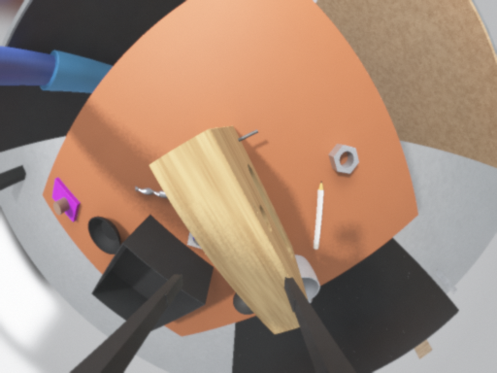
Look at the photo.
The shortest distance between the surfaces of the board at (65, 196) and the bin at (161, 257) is 0.136 meters.
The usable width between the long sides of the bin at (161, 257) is 0.148 meters.
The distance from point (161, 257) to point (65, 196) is 0.282 meters.
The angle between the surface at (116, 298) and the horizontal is 90 deg.
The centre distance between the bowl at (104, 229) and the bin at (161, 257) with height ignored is 0.123 meters.
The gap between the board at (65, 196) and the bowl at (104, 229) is 0.054 meters.
